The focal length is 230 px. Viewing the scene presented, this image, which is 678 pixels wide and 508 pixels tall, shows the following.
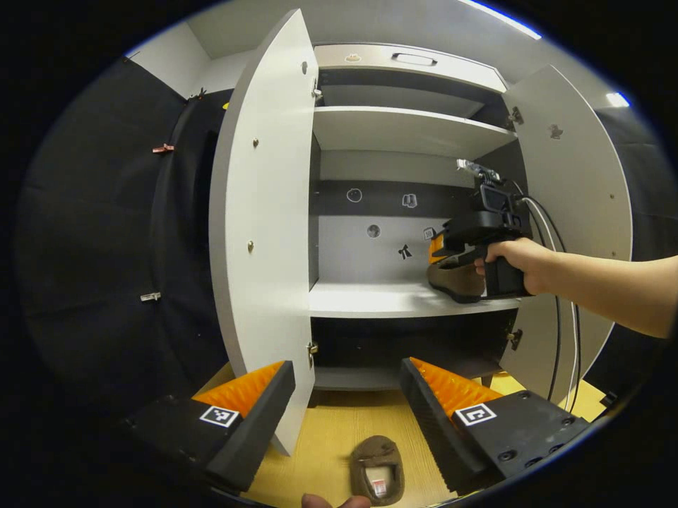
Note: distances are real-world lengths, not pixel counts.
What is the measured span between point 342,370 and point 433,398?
437mm

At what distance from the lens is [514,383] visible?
1.281 feet

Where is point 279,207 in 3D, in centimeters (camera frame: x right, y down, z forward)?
(-6.6, -5.8, 23.8)

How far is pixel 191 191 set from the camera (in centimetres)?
75.9

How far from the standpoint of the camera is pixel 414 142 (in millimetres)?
520

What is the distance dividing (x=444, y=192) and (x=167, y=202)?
104.9 cm

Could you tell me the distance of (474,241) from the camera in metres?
0.288

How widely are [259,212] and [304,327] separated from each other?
256 mm

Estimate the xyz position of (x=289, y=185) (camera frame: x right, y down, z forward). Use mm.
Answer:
(-63, -99, 269)

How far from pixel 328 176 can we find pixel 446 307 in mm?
514

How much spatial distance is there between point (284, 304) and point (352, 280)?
40.7cm

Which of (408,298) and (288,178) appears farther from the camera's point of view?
(408,298)

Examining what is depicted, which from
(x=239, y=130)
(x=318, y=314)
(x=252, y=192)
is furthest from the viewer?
(x=318, y=314)

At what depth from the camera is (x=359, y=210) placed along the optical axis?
0.644 meters

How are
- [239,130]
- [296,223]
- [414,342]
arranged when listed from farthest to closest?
[414,342], [296,223], [239,130]

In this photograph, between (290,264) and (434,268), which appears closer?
(290,264)

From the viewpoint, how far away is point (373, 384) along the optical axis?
0.396 m

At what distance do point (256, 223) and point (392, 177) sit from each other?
55.5 cm

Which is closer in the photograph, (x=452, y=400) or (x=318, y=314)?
(x=452, y=400)

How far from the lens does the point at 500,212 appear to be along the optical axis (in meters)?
0.248

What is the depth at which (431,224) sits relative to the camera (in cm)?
64.0

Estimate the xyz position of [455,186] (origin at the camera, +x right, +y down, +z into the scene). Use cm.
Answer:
(36.8, -24.6, 62.2)

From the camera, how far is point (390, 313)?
39.1cm
